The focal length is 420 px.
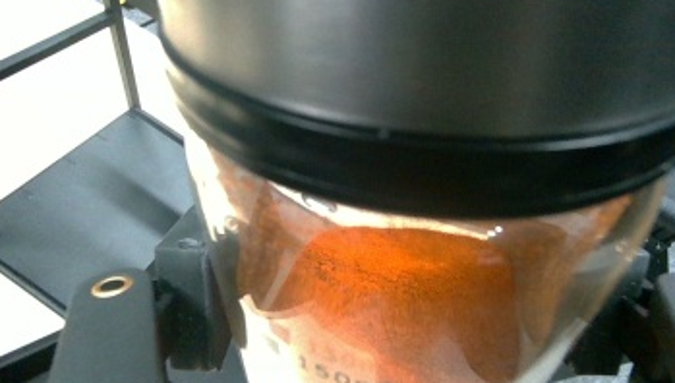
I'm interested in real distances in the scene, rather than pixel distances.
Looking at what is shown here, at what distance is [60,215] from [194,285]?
0.36 meters

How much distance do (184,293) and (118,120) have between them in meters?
0.42

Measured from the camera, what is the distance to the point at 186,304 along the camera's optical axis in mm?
76

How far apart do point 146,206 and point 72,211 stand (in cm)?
6.0

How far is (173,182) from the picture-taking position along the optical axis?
412 mm

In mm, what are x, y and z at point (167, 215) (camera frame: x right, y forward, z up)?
(-157, 390, -22)

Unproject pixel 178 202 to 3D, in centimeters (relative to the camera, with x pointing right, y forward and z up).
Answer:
(-15.0, 40.1, -1.0)

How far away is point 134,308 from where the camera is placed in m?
0.06

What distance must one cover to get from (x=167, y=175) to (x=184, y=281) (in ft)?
1.21

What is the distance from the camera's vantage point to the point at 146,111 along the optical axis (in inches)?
17.69

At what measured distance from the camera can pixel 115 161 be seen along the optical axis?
0.41 m

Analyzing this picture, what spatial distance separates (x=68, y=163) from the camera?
1.299ft

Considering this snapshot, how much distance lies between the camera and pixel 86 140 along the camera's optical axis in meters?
0.42

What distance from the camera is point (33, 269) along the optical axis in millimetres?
338

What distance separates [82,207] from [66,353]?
371mm

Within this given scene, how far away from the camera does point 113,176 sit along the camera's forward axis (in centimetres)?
40.0

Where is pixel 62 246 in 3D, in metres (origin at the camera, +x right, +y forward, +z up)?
(-0.229, 0.352, -0.046)

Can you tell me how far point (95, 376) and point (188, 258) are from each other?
2.4 cm
